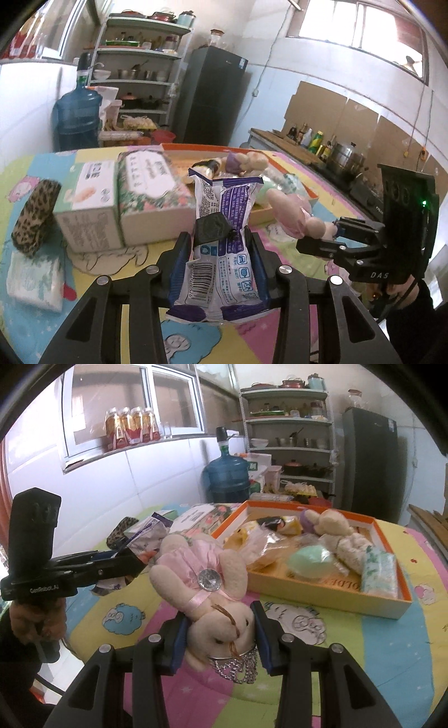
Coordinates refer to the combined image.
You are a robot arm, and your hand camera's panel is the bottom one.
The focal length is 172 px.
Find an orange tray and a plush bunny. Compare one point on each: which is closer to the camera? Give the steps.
Orange tray: pixel (330, 602), depth: about 15.6 cm
Plush bunny: pixel (202, 585), depth: about 10.3 cm
Depths: 10.3 < 15.6
Closer: plush bunny
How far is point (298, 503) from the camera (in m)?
0.913
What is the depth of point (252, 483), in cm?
120.3
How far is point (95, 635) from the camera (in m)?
0.178
